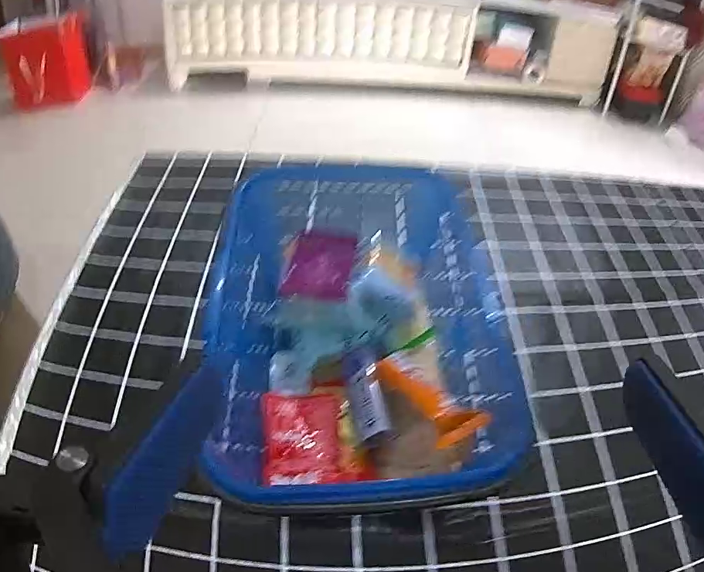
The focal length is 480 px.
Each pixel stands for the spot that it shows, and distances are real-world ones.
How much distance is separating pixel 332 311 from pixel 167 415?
0.271 m

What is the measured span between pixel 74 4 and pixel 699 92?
8.855ft

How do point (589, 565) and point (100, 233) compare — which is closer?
point (589, 565)

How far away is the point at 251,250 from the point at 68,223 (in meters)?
1.079

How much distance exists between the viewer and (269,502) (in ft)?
0.677

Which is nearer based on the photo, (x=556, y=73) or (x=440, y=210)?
(x=440, y=210)

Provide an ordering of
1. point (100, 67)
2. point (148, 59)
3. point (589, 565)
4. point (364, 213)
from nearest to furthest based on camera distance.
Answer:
1. point (589, 565)
2. point (364, 213)
3. point (100, 67)
4. point (148, 59)

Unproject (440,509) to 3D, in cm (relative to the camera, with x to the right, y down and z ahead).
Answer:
(5.9, 16.8, 32.1)

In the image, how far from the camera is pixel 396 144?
1.428 m

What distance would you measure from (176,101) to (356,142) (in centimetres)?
74.9

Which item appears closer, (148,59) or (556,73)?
(556,73)

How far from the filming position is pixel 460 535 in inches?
12.07

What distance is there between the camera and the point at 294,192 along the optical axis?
384mm

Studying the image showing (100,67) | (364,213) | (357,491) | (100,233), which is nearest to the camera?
(357,491)

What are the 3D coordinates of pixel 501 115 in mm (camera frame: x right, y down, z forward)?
(539, -618, 1588)

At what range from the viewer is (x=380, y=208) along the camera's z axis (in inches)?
15.68

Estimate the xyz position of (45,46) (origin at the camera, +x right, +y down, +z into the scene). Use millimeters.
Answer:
(-1244, -852, 1393)

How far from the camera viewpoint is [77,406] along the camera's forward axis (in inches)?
14.27

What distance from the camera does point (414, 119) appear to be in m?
1.536

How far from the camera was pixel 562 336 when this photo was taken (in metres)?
0.426

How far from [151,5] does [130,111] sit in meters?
0.575

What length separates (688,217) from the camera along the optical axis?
551 mm

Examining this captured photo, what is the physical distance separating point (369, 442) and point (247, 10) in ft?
5.155
